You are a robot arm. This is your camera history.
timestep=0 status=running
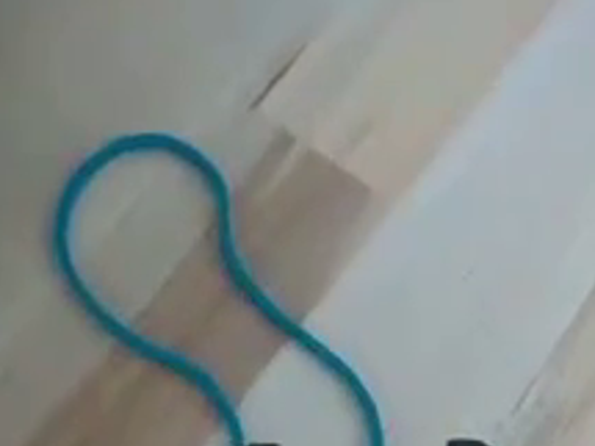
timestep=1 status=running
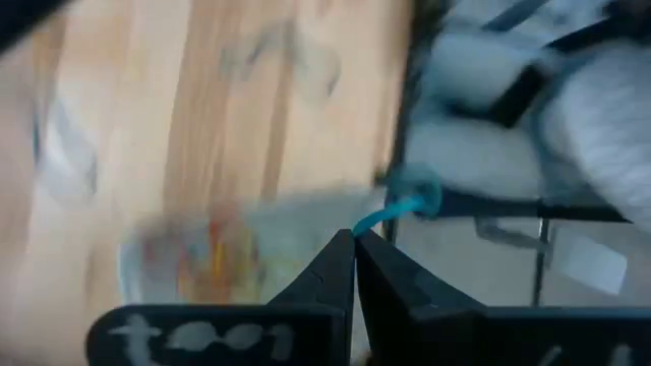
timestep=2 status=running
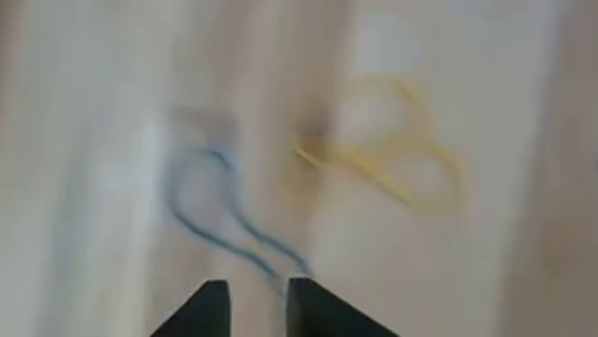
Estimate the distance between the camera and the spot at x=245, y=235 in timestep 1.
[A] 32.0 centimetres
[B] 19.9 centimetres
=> [A]
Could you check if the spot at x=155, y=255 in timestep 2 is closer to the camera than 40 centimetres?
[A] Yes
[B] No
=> [A]
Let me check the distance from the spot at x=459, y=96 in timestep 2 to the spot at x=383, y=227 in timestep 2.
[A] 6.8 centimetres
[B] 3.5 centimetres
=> [A]
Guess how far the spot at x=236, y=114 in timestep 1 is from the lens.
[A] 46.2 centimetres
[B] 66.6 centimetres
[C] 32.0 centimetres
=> [C]
